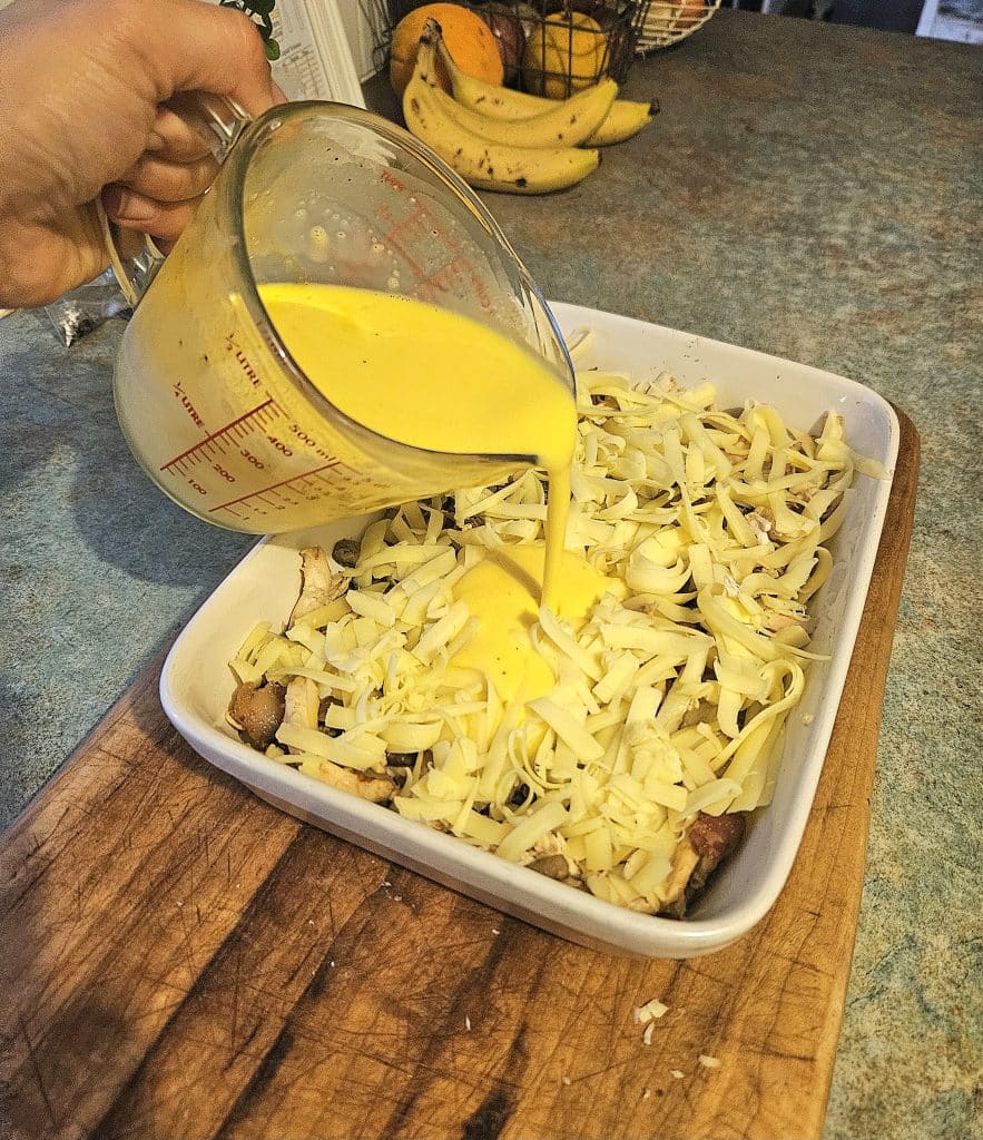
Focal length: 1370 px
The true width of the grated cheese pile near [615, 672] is 16.7 centimetres.
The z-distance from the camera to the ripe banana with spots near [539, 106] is 95.2 centimetres.
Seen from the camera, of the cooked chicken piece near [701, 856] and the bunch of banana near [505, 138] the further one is the bunch of banana.
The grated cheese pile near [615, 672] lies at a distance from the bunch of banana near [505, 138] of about 53.5 centimetres.
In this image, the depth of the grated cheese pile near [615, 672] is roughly 52.2 centimetres.
